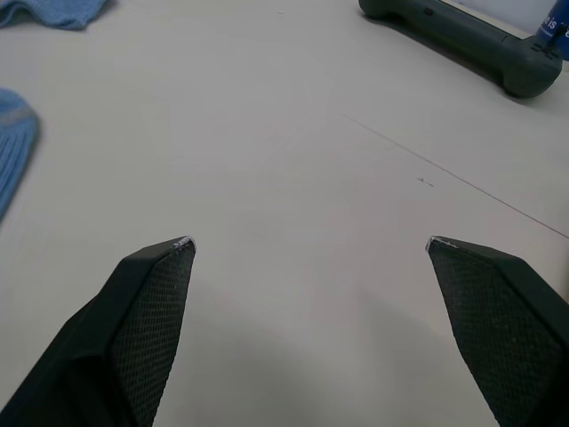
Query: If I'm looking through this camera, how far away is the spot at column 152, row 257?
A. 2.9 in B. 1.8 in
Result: A
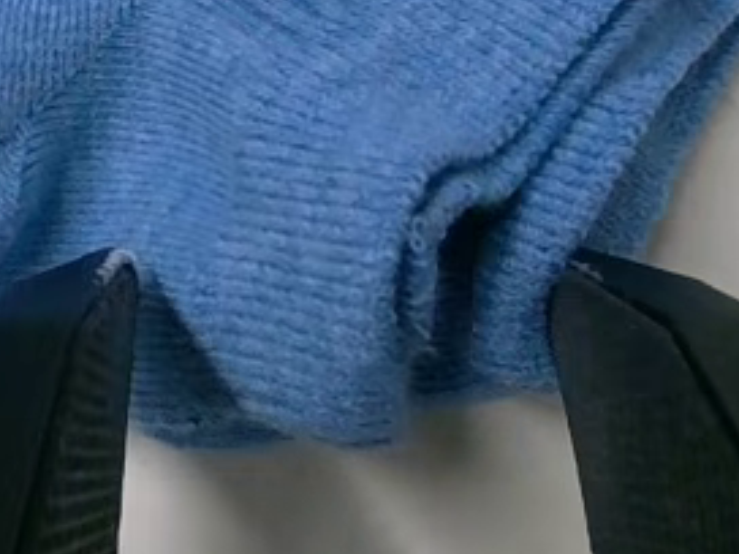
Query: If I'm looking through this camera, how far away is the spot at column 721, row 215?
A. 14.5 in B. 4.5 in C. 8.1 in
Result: B
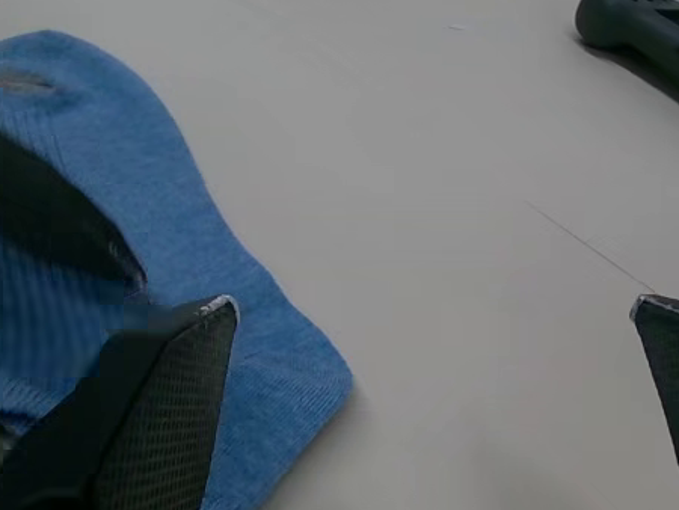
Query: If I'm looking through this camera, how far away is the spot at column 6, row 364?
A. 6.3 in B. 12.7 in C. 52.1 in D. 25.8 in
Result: A
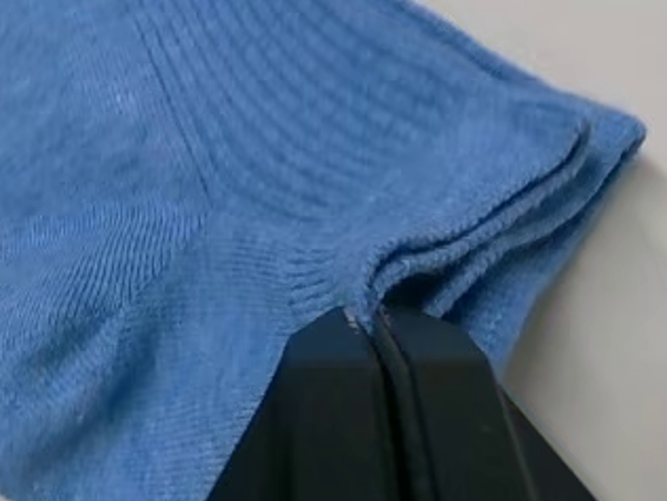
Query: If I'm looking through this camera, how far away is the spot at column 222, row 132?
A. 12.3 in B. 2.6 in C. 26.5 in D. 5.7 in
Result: D
